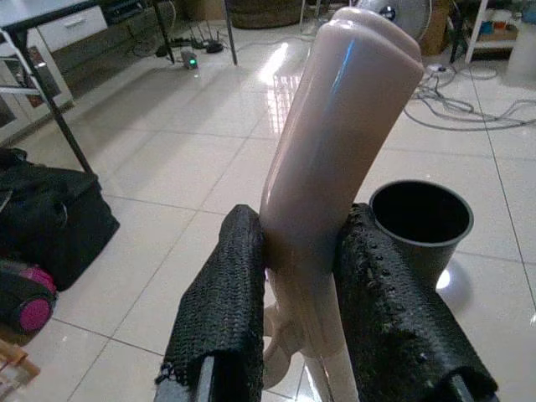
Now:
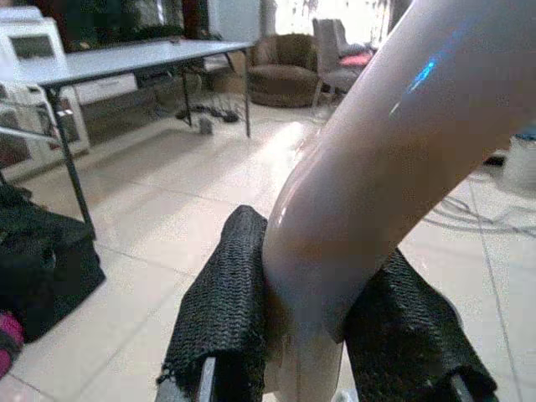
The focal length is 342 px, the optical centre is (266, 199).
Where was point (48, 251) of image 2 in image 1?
[58, 204]
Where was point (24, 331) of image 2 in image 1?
[55, 280]
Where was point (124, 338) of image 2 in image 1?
[149, 276]
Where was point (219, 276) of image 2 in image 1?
on the gripper
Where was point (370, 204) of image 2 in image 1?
moved
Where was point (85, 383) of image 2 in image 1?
[121, 317]
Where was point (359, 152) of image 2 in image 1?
moved
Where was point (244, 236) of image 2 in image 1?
on the gripper
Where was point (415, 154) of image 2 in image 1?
moved
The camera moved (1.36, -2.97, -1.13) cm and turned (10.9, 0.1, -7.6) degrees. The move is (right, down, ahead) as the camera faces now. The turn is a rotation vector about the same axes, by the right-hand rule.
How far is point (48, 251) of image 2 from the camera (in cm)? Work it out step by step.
In image 1: (58, 204)
Lens distortion: small
Without the rotation = (58, 204) rotated by (-10.9, -0.1, 7.6) degrees = (51, 242)
Parallax in y = 242 − 251 = -9 px, too small to triangulate
Depth ≈ 100.0 cm
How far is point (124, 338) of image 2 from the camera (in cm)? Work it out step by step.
In image 1: (149, 276)
Lens distortion: small
Without the rotation = (149, 276) rotated by (-10.9, -0.1, 7.6) degrees = (127, 330)
Parallax in y = 330 − 338 = -8 px, too small to triangulate
Depth ≈ 103.0 cm
